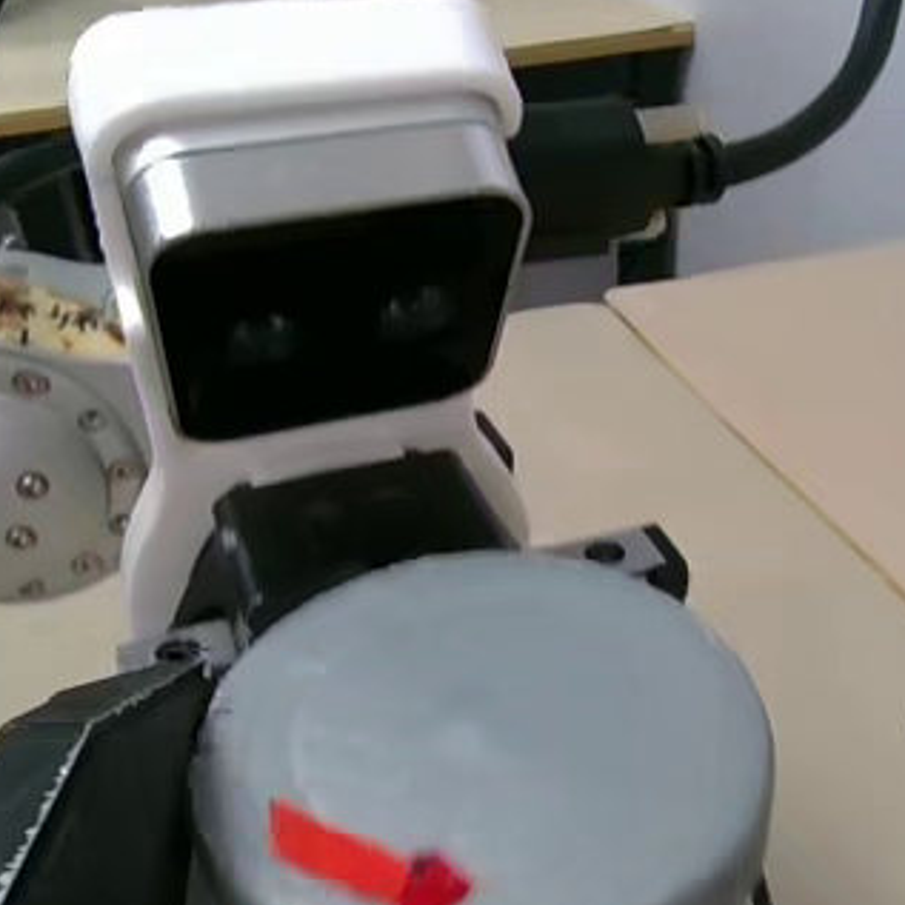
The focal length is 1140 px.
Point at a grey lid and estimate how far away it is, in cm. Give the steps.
Location: (523, 718)
Edges: (195, 797), (769, 797)
Apparent size = 769 - 195 = 574 px
Physical size ≈ 4.6 cm
Distance = focal length * physical size / apparent size = 1140 * 4.6 / 574 = 9.1 cm
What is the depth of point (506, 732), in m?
0.092
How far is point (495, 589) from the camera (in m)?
0.108
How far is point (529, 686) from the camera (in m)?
0.096
